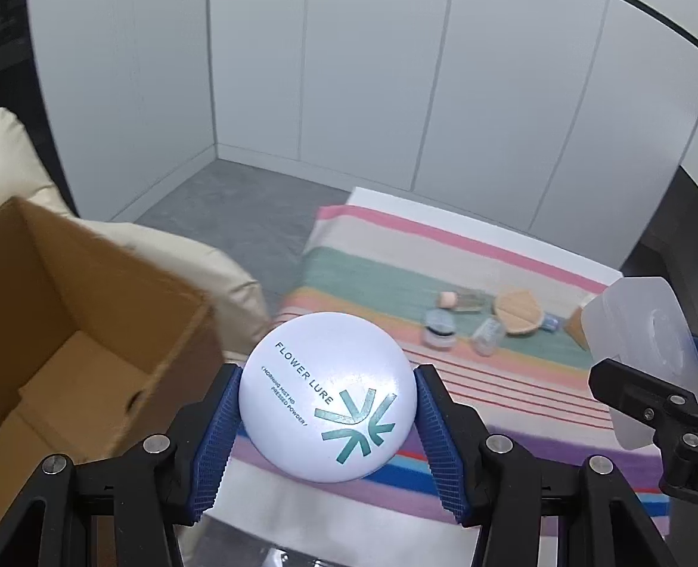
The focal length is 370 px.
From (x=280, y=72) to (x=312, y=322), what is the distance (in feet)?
4.366

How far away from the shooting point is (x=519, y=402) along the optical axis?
368 millimetres

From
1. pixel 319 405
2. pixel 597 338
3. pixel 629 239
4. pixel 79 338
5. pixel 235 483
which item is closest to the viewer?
pixel 319 405

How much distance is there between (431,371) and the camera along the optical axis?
0.115m

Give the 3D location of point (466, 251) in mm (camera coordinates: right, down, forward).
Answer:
(179, -48, 536)

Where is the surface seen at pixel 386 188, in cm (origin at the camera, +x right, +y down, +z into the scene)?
(14.6, -36.1, 136.2)

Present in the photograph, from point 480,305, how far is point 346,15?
3.387ft

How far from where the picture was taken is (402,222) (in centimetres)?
56.4

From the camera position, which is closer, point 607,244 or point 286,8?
point 286,8

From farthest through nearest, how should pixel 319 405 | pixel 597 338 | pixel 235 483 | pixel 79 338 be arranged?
pixel 79 338 > pixel 235 483 > pixel 597 338 > pixel 319 405

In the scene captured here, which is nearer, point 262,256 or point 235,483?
point 235,483

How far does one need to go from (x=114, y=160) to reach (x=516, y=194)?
1.384m

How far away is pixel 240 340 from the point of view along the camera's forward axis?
0.405 metres

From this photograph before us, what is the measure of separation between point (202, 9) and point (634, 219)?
70.14 inches

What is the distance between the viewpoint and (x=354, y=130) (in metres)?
1.240

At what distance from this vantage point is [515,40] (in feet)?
2.711

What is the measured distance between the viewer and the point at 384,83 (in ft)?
3.543

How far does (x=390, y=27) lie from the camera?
940 mm

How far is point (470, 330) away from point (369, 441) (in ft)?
1.192

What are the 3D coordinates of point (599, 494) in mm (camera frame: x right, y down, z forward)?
(56, 46, 57)

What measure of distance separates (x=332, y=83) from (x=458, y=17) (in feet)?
1.628

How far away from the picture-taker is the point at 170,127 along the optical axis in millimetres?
1182
